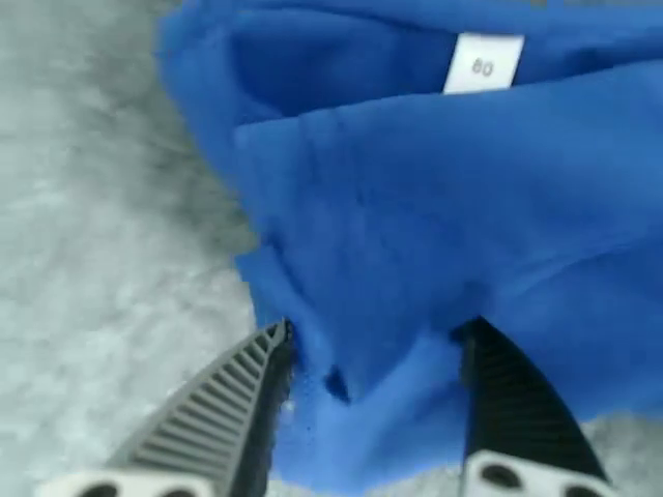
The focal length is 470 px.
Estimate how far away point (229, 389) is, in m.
0.10
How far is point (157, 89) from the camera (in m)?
0.11
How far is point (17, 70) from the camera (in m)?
0.11
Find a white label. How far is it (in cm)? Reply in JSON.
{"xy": [482, 64], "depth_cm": 10.8}
